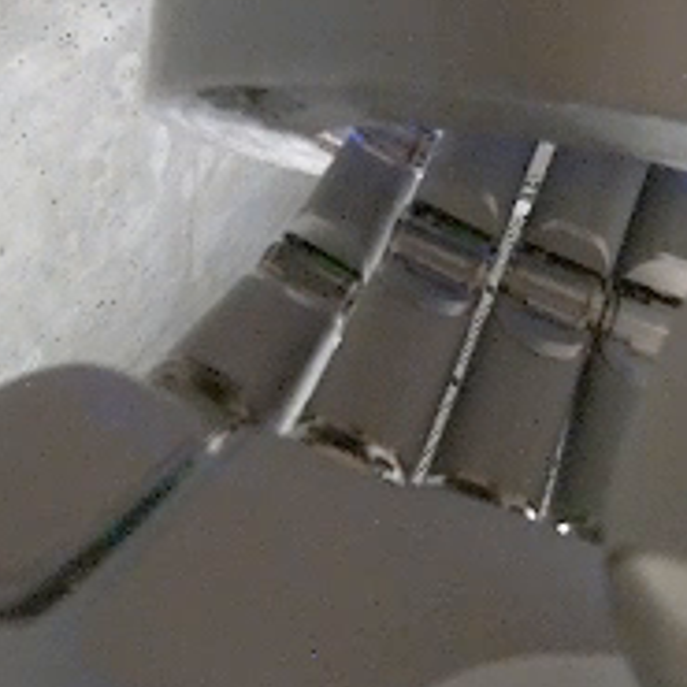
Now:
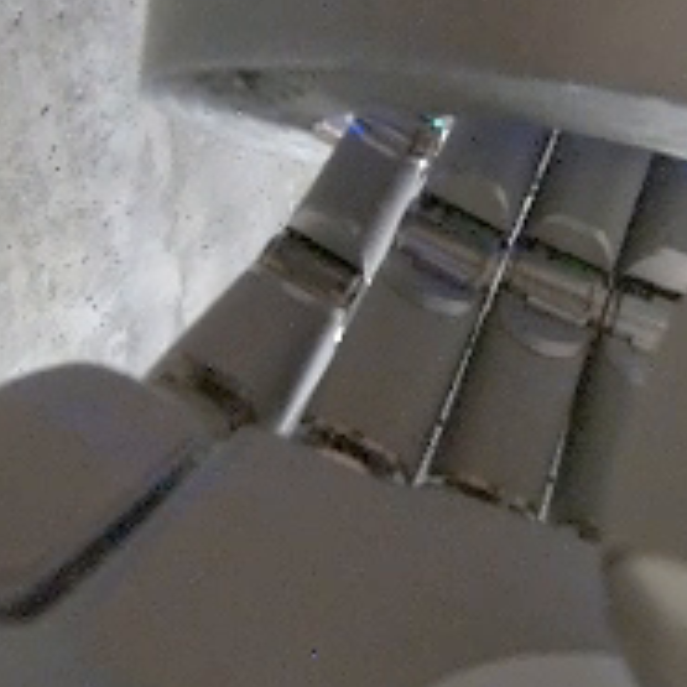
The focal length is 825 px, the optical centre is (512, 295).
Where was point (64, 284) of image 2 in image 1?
out of view
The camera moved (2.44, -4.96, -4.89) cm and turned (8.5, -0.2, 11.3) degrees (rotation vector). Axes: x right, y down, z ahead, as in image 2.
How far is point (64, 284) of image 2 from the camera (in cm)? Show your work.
In image 1: out of view, so can't triangulate
Depth: about 66.1 cm
